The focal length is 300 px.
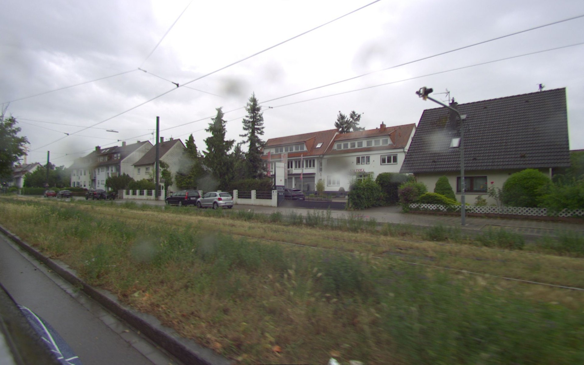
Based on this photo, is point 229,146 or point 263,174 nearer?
point 263,174

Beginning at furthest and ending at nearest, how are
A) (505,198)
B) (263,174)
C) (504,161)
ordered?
(263,174), (504,161), (505,198)

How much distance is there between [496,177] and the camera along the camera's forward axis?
20403mm

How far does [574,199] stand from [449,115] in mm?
12325

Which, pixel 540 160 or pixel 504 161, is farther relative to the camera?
pixel 504 161

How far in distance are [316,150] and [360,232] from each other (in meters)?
45.8

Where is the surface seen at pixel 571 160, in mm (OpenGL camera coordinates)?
(16698, 1179, -17838)

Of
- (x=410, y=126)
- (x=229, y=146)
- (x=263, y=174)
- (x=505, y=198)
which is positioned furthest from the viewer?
(x=410, y=126)

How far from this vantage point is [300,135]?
63.6 metres

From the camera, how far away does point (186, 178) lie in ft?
181

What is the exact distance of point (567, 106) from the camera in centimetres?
2091

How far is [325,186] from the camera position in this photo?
53809 mm

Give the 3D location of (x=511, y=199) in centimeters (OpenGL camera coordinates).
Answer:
(1353, -106, -1831)

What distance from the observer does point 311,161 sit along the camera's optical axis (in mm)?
58478

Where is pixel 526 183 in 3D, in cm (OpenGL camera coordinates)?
(1383, -14, -1760)

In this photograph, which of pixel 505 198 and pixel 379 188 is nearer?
pixel 505 198

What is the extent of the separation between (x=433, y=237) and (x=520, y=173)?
1337 cm

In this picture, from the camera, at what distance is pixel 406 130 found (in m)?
48.0

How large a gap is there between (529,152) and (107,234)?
78.1 ft

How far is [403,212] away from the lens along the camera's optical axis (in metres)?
19.5

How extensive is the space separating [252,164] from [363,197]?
13954 millimetres

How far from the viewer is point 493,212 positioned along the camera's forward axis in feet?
53.4

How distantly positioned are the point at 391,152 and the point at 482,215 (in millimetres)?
30170
